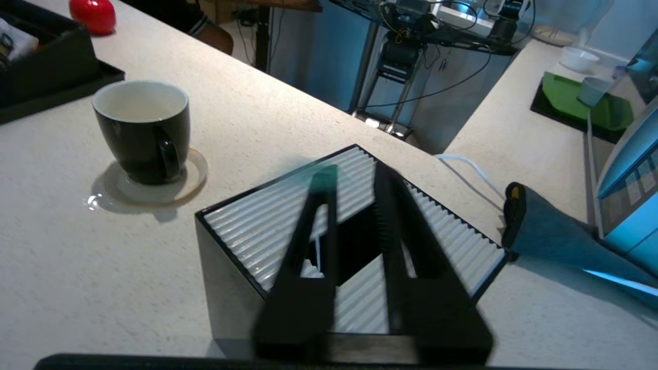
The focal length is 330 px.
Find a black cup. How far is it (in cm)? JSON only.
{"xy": [140, 107], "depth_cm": 38.8}
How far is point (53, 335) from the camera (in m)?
0.255
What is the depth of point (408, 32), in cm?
121.0
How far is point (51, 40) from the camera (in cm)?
45.3
